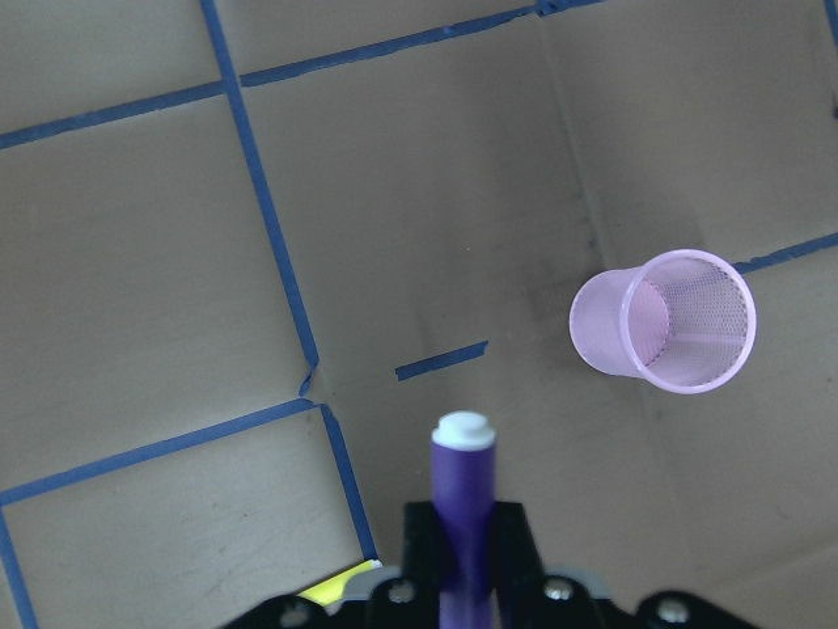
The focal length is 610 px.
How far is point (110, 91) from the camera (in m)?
0.435
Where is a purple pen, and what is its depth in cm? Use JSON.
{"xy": [464, 435], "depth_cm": 14.4}
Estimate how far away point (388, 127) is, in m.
0.457
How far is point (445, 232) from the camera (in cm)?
46.1
